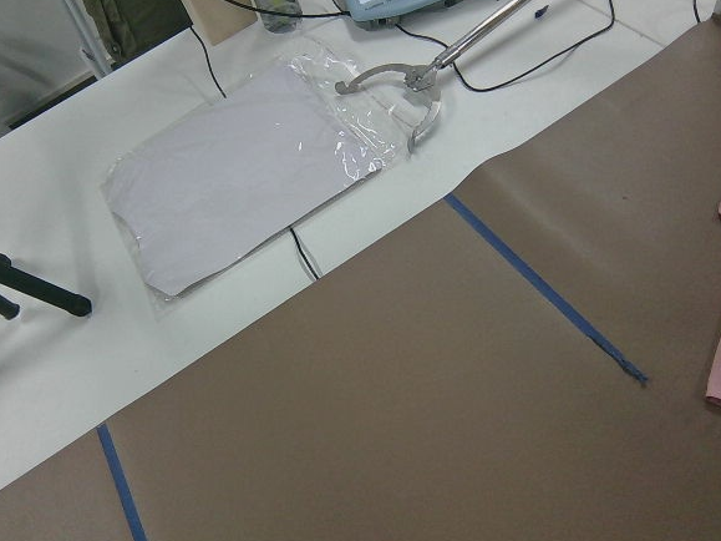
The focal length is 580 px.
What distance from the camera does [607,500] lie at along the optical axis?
1.372 feet

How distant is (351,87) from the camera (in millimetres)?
850

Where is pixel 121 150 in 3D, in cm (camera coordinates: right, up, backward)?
(-37.2, 18.7, -89.8)

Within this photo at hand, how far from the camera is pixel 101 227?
81.8 centimetres

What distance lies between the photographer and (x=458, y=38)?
875 mm

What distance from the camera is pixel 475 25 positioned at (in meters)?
0.88

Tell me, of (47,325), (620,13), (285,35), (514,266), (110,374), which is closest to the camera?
(514,266)

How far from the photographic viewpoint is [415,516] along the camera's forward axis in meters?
0.44

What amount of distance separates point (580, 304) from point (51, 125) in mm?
898

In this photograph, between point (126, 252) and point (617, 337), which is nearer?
point (617, 337)

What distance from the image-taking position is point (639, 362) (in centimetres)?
46.4

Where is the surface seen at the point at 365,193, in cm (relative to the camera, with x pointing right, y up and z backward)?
(0.6, 9.9, -75.2)

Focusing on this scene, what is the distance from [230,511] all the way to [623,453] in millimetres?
310

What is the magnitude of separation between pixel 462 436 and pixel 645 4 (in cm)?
70.9

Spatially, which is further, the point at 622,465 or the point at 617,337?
the point at 617,337

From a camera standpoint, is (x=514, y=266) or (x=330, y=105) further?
(x=330, y=105)

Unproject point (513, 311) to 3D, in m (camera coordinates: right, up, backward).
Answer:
(0.134, -0.036, -0.510)

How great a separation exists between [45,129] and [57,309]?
0.39 m

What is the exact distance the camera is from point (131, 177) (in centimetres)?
85.5

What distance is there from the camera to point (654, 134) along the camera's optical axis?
577 millimetres

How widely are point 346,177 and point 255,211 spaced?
12.9cm

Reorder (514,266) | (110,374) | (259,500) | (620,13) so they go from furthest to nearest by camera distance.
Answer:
(620,13)
(110,374)
(514,266)
(259,500)

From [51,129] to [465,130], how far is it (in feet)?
2.26
